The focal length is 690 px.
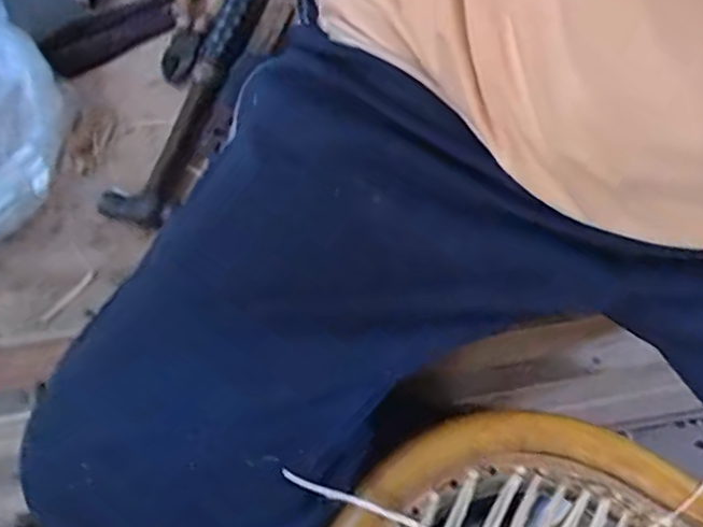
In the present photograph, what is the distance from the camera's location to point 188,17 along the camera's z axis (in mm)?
564

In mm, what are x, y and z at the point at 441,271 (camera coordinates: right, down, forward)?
(46, 4, 344)

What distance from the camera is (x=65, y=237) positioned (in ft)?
1.47

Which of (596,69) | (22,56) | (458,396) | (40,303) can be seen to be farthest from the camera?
(458,396)

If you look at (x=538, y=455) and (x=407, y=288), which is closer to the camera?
(x=407, y=288)

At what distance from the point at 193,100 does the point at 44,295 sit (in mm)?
173

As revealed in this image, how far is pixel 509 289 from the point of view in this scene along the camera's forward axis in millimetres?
356

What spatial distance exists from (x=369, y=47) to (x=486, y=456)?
239 millimetres

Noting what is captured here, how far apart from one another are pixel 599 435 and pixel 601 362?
172 mm

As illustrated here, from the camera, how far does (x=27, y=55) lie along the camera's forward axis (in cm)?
47.4

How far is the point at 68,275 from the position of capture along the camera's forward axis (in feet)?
1.42

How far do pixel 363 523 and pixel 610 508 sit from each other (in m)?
0.14

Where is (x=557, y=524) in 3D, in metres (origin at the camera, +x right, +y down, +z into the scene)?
(0.117, 0.149, 0.383)

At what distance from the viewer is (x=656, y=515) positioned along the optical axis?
371mm

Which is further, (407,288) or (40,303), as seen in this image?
(40,303)

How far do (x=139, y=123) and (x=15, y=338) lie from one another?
0.18m

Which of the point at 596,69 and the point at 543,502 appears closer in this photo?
the point at 596,69

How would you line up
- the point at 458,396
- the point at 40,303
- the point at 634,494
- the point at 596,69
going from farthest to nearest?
the point at 458,396
the point at 40,303
the point at 634,494
the point at 596,69

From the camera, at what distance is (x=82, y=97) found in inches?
19.49

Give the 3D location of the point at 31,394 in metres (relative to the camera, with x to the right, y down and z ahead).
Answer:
(-0.208, 0.085, 0.448)

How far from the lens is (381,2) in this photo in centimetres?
36.2

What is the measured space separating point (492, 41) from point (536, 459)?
0.23 meters

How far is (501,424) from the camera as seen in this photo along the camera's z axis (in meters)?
0.40
